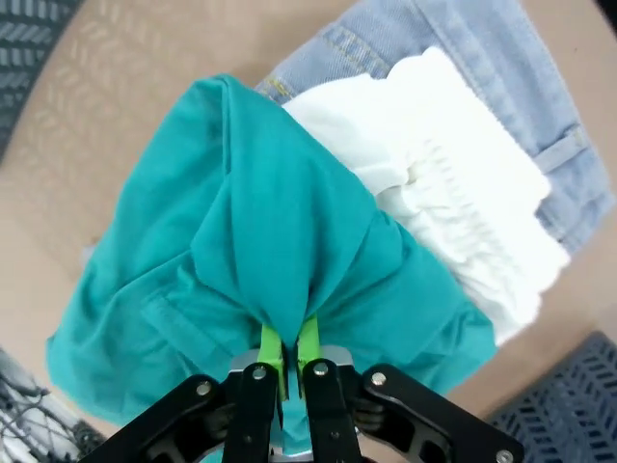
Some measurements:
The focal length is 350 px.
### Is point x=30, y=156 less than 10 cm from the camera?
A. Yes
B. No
B

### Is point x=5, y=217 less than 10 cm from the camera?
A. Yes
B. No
B

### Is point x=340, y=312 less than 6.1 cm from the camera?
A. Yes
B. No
B

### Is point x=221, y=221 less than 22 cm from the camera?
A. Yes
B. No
A

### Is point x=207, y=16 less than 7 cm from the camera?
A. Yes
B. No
B

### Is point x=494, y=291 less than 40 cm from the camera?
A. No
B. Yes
B

